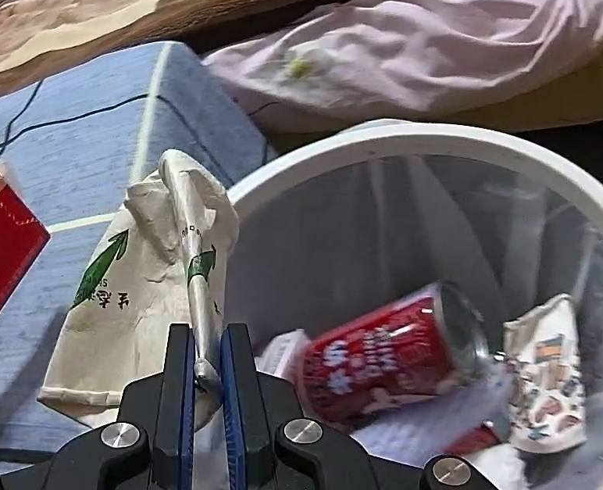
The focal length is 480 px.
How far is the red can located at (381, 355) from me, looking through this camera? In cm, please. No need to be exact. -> Approx. 21 cm.
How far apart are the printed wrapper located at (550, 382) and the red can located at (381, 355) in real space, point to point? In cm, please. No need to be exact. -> Approx. 9 cm.
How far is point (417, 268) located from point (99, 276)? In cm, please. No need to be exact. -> Approx. 21 cm.
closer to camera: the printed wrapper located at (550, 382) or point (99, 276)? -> Point (99, 276).
